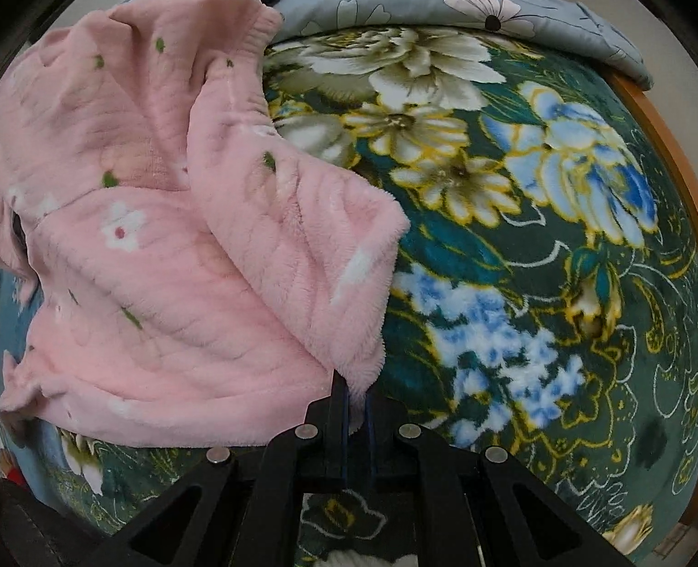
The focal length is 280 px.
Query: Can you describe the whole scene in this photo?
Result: A fuzzy pink garment or cloth with small white flowers and green marks lies on a dark green surface covered in a large floral print. A dark two-fingered gripper reaches in from the bottom, with its tips at the edge of the pink fabric. A light grey-blue fabric with flower outlines sits at the top of the view.
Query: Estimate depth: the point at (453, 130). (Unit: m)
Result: 0.181
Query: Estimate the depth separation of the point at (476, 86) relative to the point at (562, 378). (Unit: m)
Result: 0.070
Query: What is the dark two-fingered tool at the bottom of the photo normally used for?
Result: It is used for gripping and picking up objects.
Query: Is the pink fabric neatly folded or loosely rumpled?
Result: Loosely rumpled
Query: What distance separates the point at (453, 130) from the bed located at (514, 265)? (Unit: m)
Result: 0.112
